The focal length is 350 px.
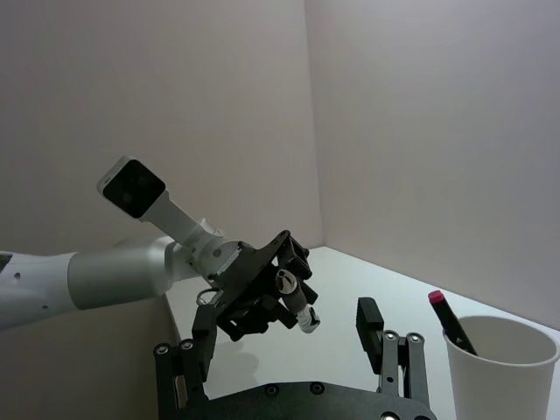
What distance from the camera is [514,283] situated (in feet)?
1.78

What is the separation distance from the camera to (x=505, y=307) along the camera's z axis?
1.850ft

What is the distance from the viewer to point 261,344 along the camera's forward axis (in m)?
0.56

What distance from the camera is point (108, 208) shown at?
2.514 ft

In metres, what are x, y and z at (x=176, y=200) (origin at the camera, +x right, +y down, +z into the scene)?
(-0.244, -0.023, 0.826)

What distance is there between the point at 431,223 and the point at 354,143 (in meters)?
0.26

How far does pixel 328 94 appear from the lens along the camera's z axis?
34.15 inches

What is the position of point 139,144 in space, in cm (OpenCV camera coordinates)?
(-31.1, -14.7, 77.0)

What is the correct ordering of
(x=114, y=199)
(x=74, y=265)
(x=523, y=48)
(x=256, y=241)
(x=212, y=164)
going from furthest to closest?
(x=256, y=241) → (x=212, y=164) → (x=523, y=48) → (x=74, y=265) → (x=114, y=199)

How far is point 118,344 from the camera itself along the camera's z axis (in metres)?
0.81

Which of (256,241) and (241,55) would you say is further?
(256,241)

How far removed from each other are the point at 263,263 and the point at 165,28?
0.69m

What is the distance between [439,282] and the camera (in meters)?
0.68

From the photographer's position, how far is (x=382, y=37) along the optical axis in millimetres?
675

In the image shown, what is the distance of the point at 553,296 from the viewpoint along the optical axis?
49.5 centimetres

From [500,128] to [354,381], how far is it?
1.396ft

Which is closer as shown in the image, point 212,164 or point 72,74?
point 72,74

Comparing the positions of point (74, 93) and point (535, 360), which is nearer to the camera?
point (535, 360)

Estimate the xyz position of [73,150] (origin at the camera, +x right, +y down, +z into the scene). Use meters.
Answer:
(-0.432, -0.125, 0.719)

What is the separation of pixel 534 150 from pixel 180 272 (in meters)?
0.51

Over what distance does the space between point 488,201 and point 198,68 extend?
0.66m

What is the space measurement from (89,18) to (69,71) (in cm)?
11.4

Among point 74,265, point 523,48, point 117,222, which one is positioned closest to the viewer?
point 74,265
